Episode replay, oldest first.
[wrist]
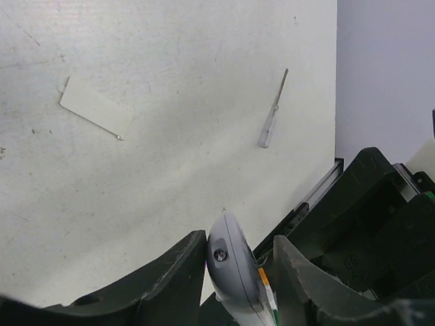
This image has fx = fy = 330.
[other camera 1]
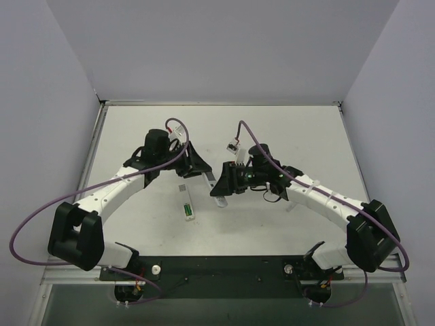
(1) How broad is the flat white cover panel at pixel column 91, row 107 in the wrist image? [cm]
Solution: 2.3 cm
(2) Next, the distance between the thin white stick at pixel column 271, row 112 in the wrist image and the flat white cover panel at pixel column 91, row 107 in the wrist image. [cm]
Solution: 28.9 cm
